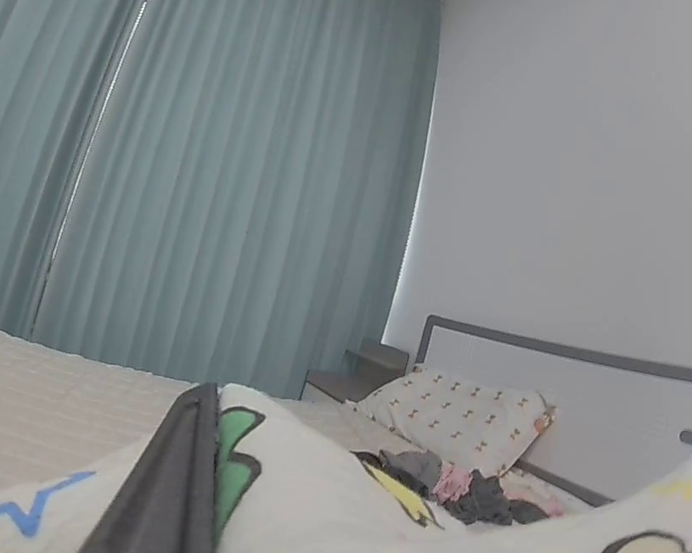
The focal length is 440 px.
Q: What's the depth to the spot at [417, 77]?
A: 2400 mm
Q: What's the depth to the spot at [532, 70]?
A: 1904 mm
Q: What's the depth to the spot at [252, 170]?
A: 1886 mm
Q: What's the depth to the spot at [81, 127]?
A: 1443 mm
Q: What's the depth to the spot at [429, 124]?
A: 2472 mm
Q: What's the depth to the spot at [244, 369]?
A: 1981 mm
